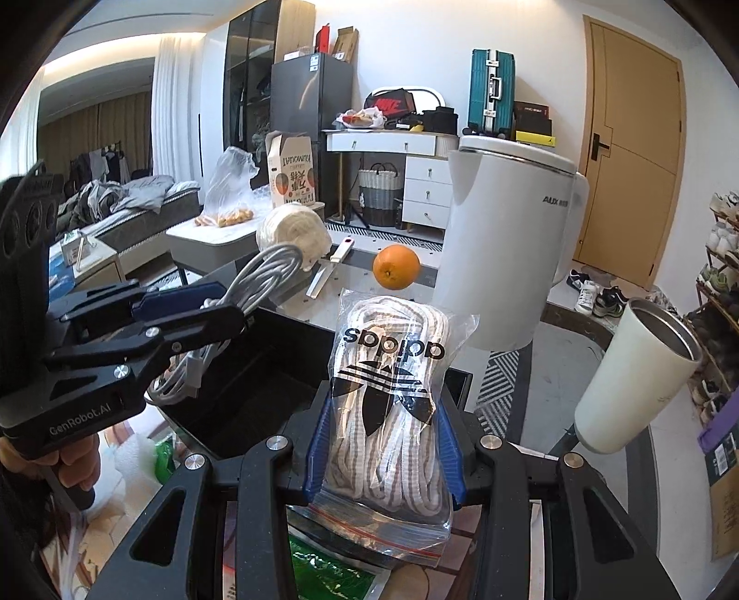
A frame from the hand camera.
Estimate how far point (297,181) lies from point (347,374) in the physical scene.
=> approximately 1.18 meters
Need depth of point (290,358) from the camera.
=> approximately 0.22 meters
Determine the additional camera distance of point (497,107) over point (347,374).
=> approximately 1.13 meters
